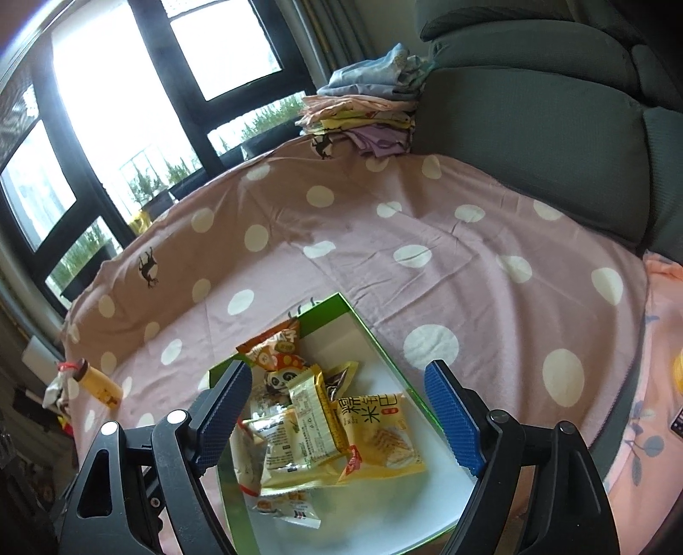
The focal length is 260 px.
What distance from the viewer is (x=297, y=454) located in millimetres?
212

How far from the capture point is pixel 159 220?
0.62 metres

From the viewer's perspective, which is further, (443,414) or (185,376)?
(185,376)

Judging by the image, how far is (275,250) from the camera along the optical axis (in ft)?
1.98

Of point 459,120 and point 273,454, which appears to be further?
point 459,120

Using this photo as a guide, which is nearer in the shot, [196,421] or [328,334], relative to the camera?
[196,421]

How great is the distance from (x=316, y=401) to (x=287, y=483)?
0.09 m

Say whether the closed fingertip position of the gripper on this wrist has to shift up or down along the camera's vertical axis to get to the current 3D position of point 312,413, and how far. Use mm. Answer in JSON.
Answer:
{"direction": "down", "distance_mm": 75}

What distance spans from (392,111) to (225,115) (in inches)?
35.43

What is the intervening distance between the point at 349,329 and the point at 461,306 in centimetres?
15.7

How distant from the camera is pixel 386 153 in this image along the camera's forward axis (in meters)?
0.64

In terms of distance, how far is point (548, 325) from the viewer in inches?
10.20

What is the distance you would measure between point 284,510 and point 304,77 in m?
1.66

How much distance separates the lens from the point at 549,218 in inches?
14.46

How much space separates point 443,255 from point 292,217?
1.214 feet

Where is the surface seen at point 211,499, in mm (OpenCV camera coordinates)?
(-164, 266, 229)

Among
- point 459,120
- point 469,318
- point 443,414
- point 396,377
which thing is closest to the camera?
point 443,414

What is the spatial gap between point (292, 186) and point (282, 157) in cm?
9.8

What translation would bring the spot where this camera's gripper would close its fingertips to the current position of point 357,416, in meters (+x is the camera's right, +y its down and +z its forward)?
(0.014, 0.074, 0.086)

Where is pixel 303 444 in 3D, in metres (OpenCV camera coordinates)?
(-0.034, 0.143, 0.216)

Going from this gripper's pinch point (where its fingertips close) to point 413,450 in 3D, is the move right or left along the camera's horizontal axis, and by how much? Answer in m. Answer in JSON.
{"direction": "right", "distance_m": 0.065}

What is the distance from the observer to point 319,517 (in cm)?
19.2

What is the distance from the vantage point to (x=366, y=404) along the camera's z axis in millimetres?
227

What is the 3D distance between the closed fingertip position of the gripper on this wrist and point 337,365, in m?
0.21

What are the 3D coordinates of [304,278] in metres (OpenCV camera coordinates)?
(-0.067, -0.026, 0.496)

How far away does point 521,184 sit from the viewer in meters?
0.42

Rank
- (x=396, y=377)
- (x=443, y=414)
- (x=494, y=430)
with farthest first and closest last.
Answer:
(x=396, y=377)
(x=443, y=414)
(x=494, y=430)
